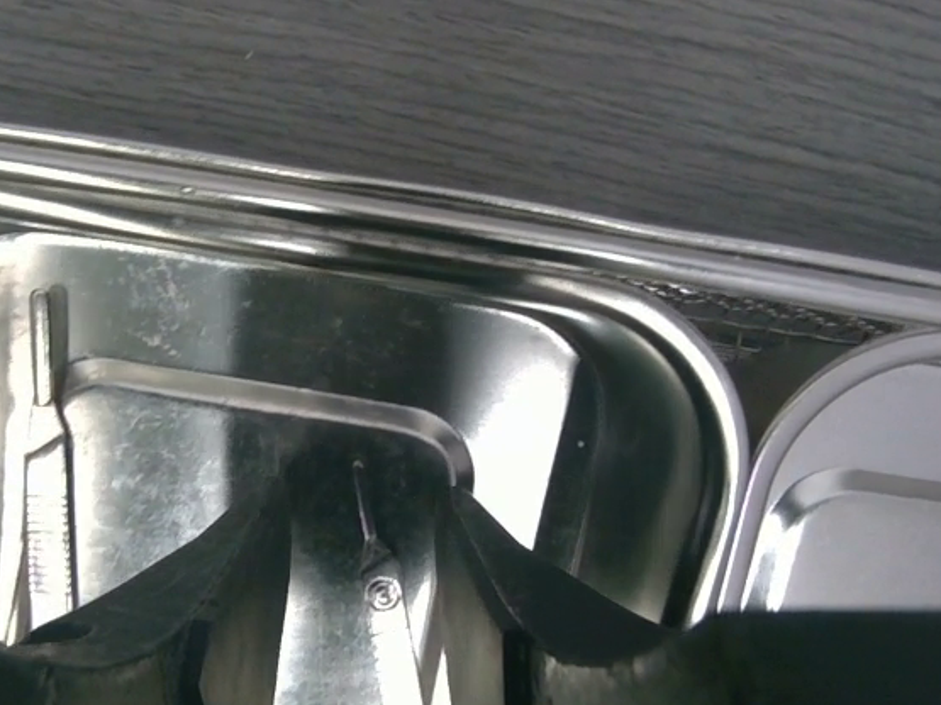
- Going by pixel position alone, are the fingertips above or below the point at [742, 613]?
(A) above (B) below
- (A) above
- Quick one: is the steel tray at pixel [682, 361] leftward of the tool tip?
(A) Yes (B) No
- (B) No
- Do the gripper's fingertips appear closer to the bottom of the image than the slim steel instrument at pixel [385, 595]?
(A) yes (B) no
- (B) no
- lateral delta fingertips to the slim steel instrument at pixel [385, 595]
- Right by 0.6 cm
